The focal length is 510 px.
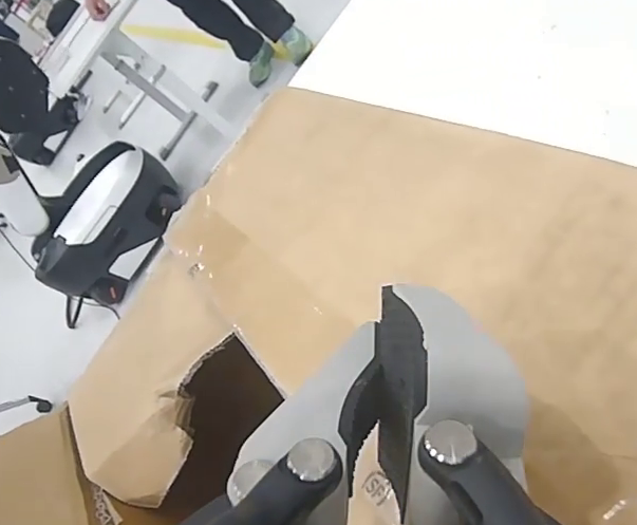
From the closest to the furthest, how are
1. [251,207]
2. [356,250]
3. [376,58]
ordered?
[356,250], [251,207], [376,58]

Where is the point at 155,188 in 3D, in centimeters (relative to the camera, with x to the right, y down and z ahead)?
(-66.4, -29.1, 220.0)

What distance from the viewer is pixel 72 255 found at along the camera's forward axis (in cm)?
212.9

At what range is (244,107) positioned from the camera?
95.00 inches

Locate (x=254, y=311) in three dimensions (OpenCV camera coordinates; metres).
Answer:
(-0.023, 0.017, 0.179)

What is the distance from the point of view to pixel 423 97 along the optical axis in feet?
1.64

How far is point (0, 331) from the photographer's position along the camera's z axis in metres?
3.24

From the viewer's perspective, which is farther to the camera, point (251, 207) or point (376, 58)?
point (376, 58)

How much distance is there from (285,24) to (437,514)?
95.26 inches

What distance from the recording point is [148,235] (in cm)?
223.2

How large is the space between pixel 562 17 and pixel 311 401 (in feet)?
1.46

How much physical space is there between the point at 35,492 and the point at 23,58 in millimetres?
268

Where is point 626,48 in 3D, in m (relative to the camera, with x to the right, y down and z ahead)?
(0.222, -0.159, 0.355)

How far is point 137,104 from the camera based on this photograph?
11.731 feet

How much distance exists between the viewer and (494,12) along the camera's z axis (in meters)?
0.49

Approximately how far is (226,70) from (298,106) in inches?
107.32

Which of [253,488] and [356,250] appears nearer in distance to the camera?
[253,488]

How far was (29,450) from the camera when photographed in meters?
0.28

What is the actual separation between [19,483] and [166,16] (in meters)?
4.49

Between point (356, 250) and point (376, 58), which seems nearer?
point (356, 250)

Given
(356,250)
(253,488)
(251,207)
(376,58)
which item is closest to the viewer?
(253,488)

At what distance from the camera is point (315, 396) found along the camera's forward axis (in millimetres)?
99

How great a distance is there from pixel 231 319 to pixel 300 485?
10.9 centimetres
